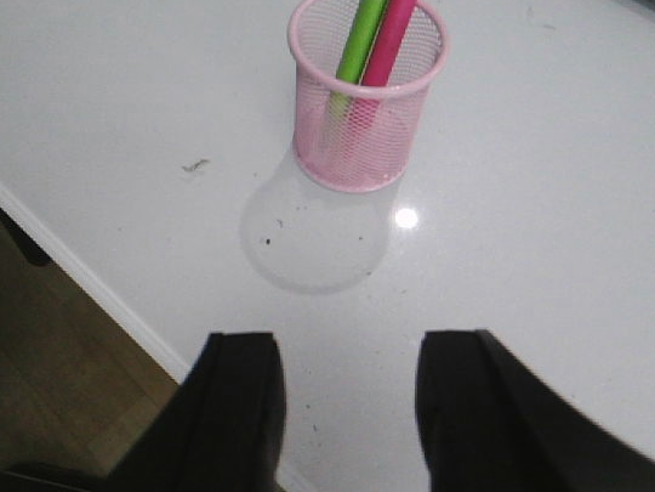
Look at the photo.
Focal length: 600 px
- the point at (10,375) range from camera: 1.09 m
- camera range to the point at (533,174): 0.41 m
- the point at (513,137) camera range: 0.42 m
